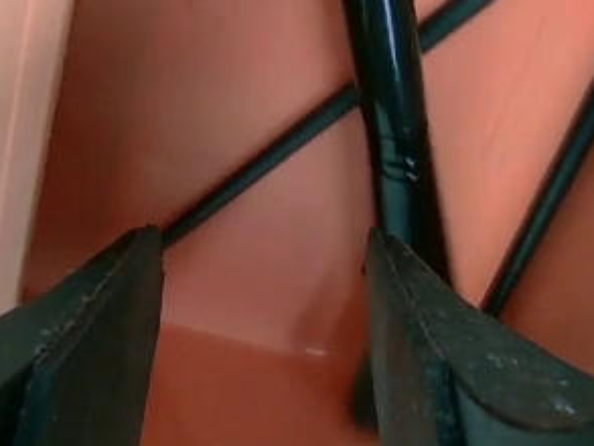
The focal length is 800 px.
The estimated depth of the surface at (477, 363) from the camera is 85 mm.
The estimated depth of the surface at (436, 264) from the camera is 178 mm.
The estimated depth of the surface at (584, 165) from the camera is 185 mm.
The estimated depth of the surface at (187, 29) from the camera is 176 mm.
